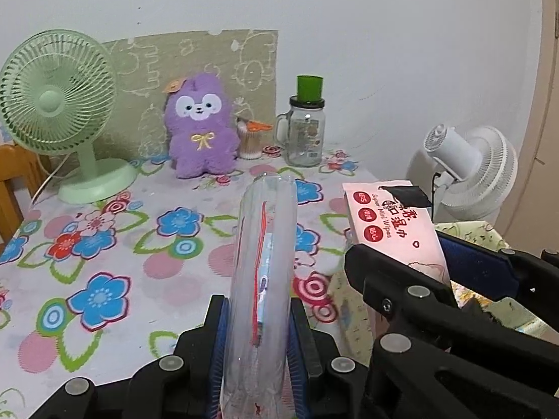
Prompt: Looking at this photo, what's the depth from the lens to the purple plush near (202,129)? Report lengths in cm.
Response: 57.1

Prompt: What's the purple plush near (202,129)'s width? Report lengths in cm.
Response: 13.5

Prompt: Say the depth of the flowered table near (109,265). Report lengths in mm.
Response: 389

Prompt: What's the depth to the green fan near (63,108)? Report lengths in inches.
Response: 15.3

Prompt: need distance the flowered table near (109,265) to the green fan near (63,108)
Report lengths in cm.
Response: 25.3

